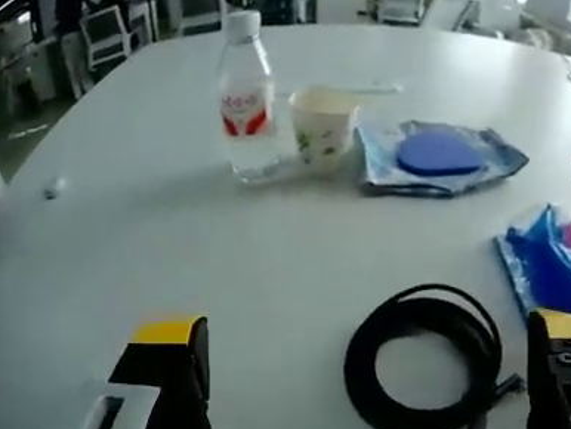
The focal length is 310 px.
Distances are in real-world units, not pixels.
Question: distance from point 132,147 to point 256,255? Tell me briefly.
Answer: ~29.5 cm

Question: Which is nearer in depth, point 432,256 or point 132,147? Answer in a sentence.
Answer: Pretty sure it's point 432,256.

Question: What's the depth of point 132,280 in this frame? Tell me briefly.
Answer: Roughly 26.6 cm from the viewpoint.

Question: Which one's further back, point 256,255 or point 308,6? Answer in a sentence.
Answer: Point 308,6 is farther.

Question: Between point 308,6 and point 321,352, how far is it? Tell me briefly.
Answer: 319.7 cm

